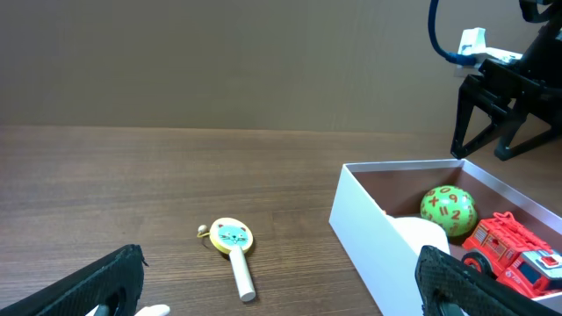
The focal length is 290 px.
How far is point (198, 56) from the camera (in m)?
0.535
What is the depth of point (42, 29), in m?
0.468
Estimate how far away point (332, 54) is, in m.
0.579
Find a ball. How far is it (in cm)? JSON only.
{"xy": [448, 202], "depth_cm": 35.6}
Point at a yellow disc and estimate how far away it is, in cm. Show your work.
Position in the image: (231, 233)
Opposite edges: (209, 236), (252, 236)
Size in pixels = 252 − 209 = 43 px
Real size ≈ 5.0 cm
Distance = focal length × real size ÷ size in pixels = 290 × 5.0 ÷ 43 = 33.7 cm
